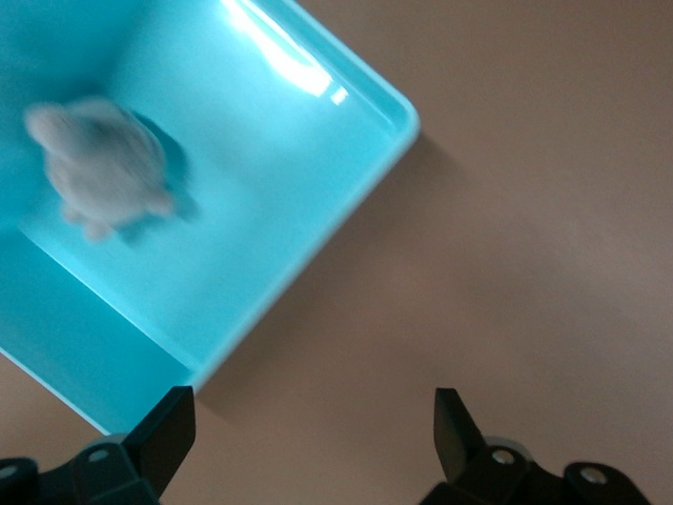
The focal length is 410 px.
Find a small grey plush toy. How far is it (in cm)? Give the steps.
Location: (103, 160)
Edges: (49, 181), (154, 137)
Span in pixels = √((154 − 49)² + (181 − 137)²) = 114 px
Physical span ≈ 8.0 cm
Depth = focal length × physical span ÷ span in pixels = 410 × 8.0 ÷ 114 = 28.8 cm
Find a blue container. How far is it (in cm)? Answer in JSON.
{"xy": [279, 130], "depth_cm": 32.4}
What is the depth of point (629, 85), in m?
0.284
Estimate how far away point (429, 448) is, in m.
0.384
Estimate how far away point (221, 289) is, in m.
0.369
